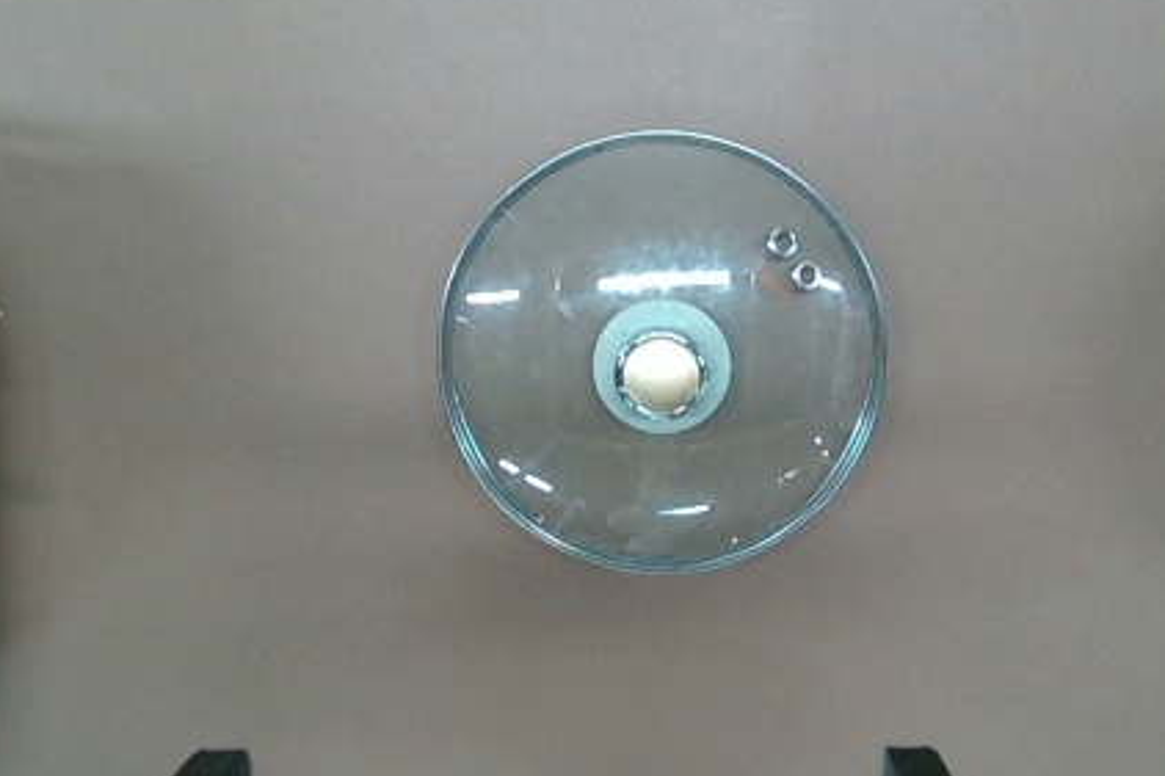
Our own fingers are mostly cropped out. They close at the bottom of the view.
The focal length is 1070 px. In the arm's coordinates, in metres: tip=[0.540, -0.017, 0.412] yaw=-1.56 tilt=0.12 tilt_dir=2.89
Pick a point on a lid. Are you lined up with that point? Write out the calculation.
Lid: pixel (663, 341)
Going straight down, the gripper lands at: (640, 346)
Offset right in the image ≈ 0.012 m
Offset up in the image ≈ 0.003 m
Image right, in the arm's axes = (cos(yaw), sin(yaw)) = (cos(-1.56), sin(-1.56)) = (0.011, -1.000)
Image up, in the arm's axes = (-sin(yaw), cos(yaw)) = (1.000, 0.011)
Move = offset right · image right + offset up · image up = 0.012 · (0.011, -1.000) + 0.003 · (1.000, 0.011) = (0.003, -0.012) m
Goal = tip + move = (0.540, -0.017) + (0.003, -0.012) = (0.543, -0.029) m
Distance to move = √(0.003² + (-0.012)²) = 0.012 m
Lined up (within 0.02 m)? 0.012 < 0.02, so yes
